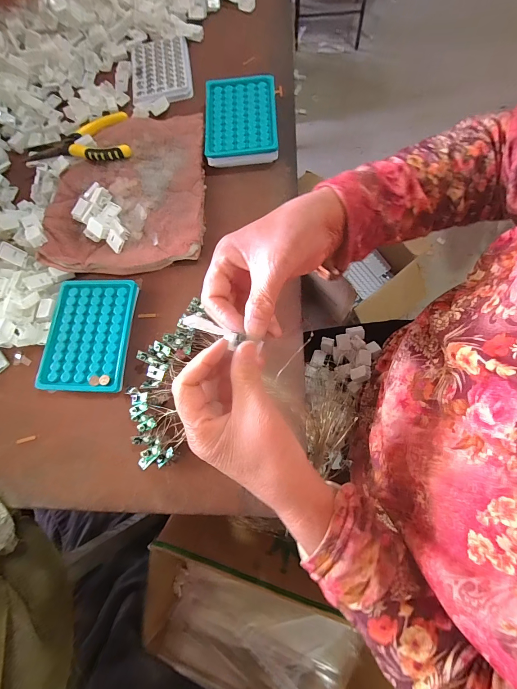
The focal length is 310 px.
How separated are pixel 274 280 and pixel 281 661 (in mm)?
797

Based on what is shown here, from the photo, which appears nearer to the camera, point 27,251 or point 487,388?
point 487,388

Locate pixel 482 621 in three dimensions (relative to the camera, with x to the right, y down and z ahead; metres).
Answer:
(0.119, 0.147, 0.168)

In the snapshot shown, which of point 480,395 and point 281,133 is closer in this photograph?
point 480,395

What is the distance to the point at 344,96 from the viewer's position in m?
1.41

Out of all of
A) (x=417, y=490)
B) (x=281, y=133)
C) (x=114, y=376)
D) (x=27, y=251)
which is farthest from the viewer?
(x=281, y=133)

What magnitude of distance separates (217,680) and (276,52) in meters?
1.12

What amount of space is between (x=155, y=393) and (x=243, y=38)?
0.59m

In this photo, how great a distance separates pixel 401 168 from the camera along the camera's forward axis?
24.5cm

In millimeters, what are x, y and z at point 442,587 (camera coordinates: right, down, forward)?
(113, 149, 194)

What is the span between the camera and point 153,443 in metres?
0.32

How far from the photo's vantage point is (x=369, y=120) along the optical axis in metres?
1.29

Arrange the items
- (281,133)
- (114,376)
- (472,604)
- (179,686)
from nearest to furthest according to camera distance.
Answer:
(472,604) < (114,376) < (281,133) < (179,686)

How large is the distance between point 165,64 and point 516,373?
0.63 m

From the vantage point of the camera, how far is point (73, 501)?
1.064 ft

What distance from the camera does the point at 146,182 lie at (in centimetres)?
41.4

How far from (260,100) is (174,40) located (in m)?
0.22

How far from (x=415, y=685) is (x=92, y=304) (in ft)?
1.42

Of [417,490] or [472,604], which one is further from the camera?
[417,490]

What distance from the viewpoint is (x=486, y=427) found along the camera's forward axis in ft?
0.63

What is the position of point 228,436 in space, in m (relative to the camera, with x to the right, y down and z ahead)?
(-0.019, 0.060, 0.201)

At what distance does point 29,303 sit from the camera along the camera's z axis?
0.36 metres

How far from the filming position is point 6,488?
33.7 cm
